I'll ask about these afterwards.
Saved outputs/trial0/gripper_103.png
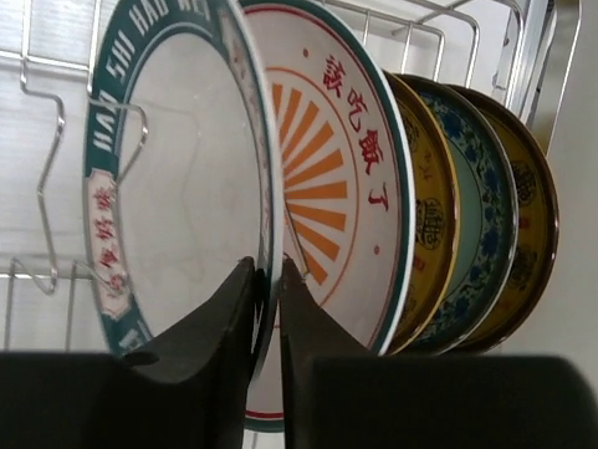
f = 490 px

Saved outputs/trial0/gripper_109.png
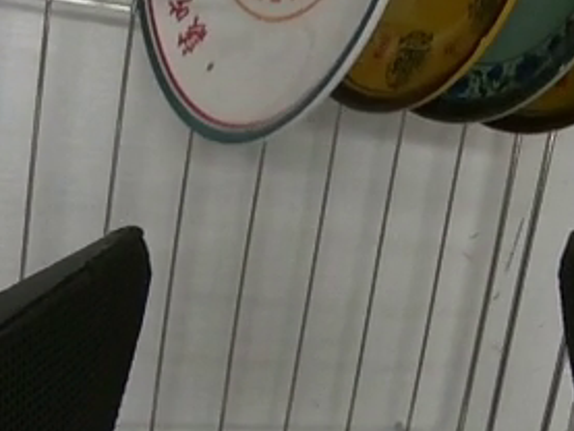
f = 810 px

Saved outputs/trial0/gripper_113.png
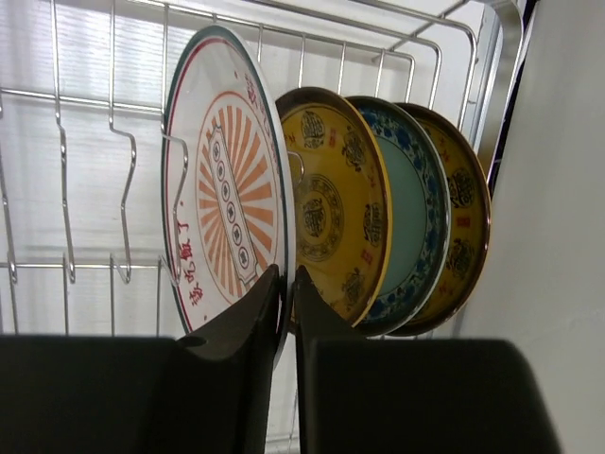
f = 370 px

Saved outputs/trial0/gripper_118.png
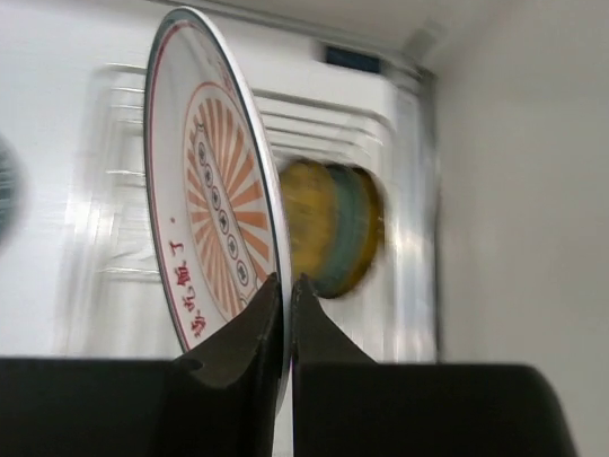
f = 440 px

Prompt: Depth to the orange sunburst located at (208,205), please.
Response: About 223 mm.

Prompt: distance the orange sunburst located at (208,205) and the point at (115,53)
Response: About 422 mm.

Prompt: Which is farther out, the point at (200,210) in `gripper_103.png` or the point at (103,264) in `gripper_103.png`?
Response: The point at (103,264) in `gripper_103.png`.

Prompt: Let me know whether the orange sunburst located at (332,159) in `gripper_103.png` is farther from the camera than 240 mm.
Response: No.

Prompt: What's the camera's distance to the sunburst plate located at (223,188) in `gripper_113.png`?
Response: About 202 mm.

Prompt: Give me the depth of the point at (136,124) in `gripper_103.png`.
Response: About 217 mm.

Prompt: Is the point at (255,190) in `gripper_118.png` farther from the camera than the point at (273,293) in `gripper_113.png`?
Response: Yes.

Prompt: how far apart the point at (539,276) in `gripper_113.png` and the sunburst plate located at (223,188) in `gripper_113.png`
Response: About 329 mm.

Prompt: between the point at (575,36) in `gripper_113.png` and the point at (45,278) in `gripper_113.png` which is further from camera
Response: The point at (575,36) in `gripper_113.png`.

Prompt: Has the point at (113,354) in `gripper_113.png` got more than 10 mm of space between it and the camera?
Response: Yes.

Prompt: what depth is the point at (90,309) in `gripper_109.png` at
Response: About 123 mm.

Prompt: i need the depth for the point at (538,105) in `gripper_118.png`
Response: About 529 mm.

